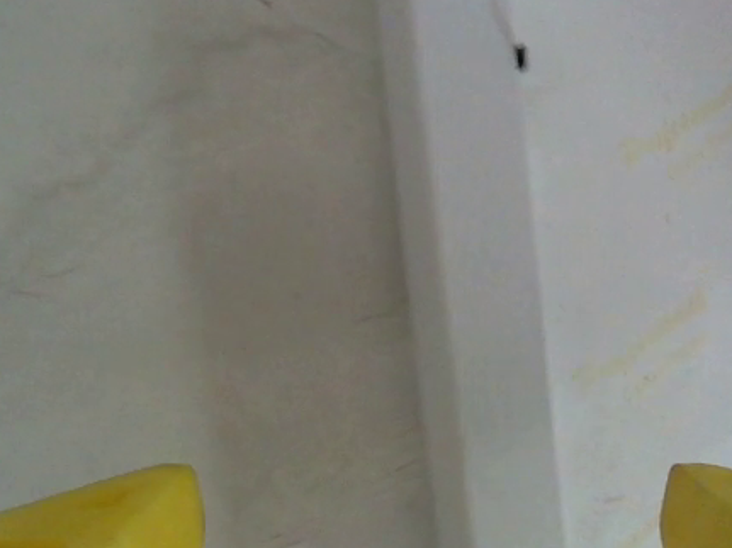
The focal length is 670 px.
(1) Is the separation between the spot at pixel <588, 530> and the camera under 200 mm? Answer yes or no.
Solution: Yes.
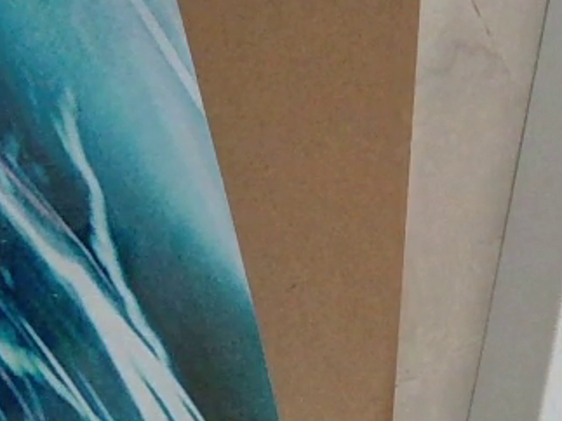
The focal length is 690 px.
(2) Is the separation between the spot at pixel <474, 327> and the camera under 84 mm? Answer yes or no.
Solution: No.
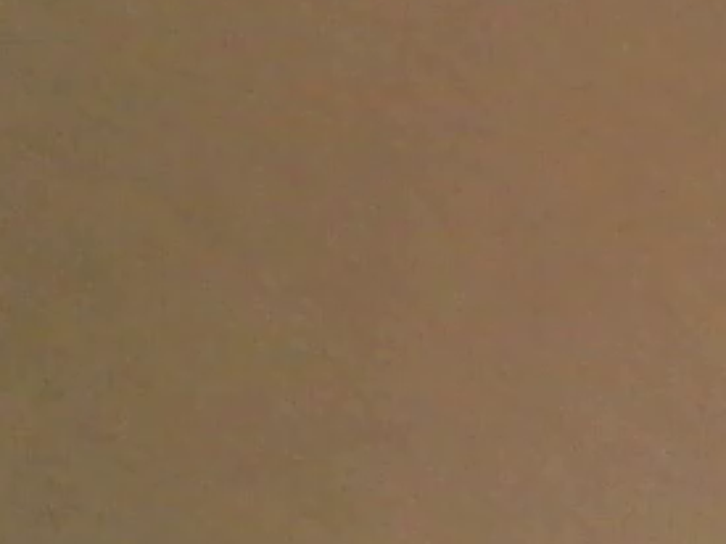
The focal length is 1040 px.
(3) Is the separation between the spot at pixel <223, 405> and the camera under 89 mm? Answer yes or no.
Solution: No.
